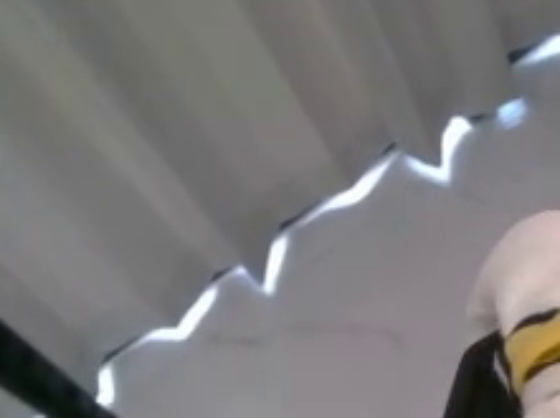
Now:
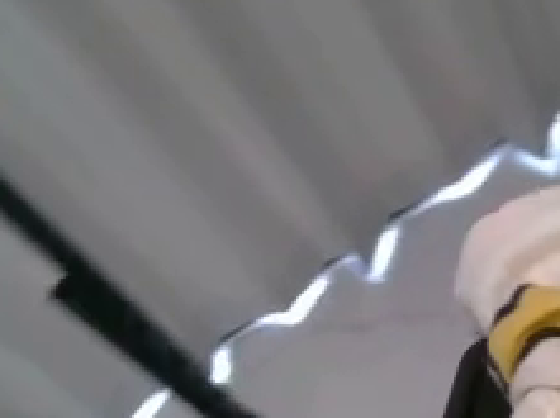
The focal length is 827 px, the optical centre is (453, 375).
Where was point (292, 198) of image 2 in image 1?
[176, 210]
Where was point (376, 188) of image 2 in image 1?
[265, 197]
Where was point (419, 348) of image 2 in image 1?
[316, 361]
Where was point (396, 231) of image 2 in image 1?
[286, 241]
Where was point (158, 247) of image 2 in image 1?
[31, 263]
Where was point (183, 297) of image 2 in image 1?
[61, 316]
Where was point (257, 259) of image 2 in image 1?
[140, 274]
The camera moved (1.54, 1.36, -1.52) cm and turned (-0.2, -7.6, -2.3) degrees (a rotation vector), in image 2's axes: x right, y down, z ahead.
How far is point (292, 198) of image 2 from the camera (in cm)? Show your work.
Match in image 1: (176, 210)
Lens distortion: small
Without the rotation = (176, 210) rotated by (0.2, 7.6, 2.3) degrees = (300, 204)
Disparity in x = 300 - 292 = 8 px, too small to triangulate
Estimated depth ≈ 148.7 cm
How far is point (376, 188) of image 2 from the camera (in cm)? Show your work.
Match in image 1: (265, 197)
Lens distortion: small
Without the rotation = (265, 197) rotated by (0.2, 7.6, 2.3) degrees = (385, 193)
Disparity in x = 385 - 376 = 9 px, too small to triangulate
Estimated depth ≈ 157.8 cm
